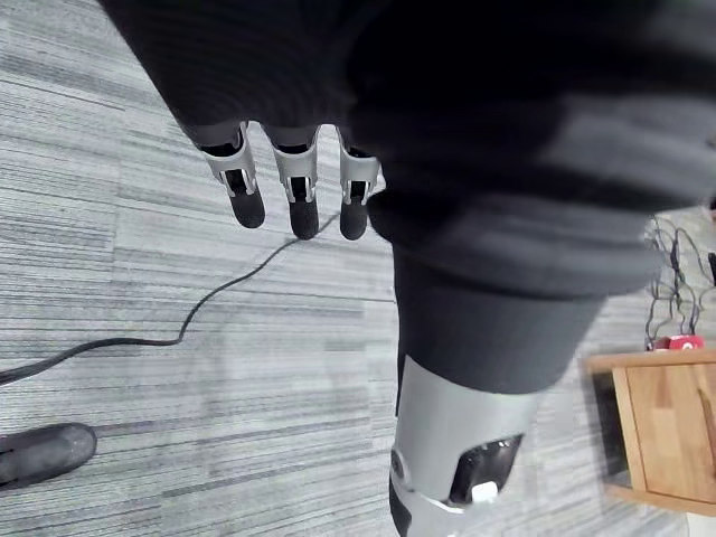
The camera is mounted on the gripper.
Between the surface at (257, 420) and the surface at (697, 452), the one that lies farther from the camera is the surface at (697, 452).
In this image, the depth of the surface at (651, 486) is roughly 101.3 centimeters.
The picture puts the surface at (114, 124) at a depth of 62.4 centimeters.
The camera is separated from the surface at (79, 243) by 55.3 centimeters.
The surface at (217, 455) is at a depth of 57.8 centimeters.
